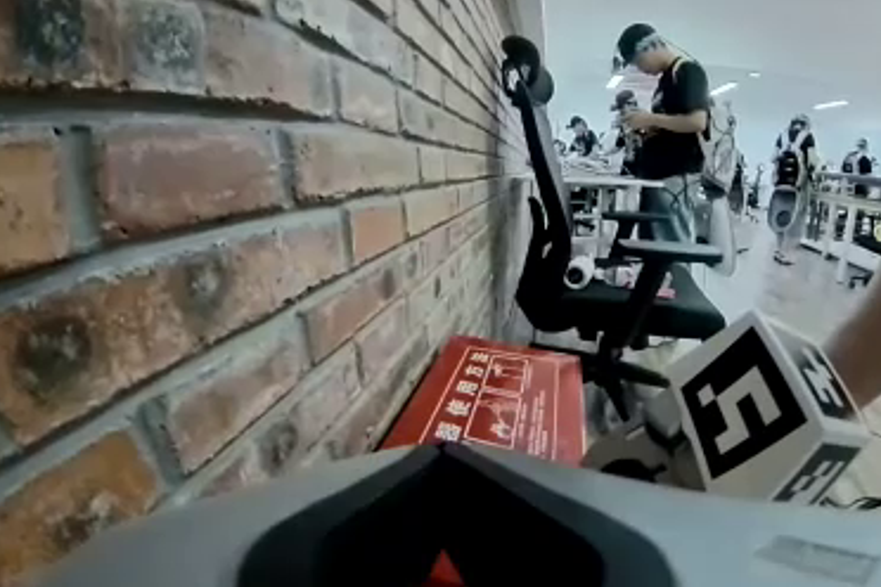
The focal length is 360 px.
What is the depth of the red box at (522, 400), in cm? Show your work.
Actual size: about 19.5 cm
Endpoints: (415, 390), (583, 406)
Apparent size = sqrt((583 - 415)^2 + (406 - 390)^2) = 169 px
Depth = focal length * actual size / apparent size = 360 * 19.5 / 169 = 41.5 cm
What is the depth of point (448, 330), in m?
0.624
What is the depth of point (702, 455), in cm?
13.2
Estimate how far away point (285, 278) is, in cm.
22.3
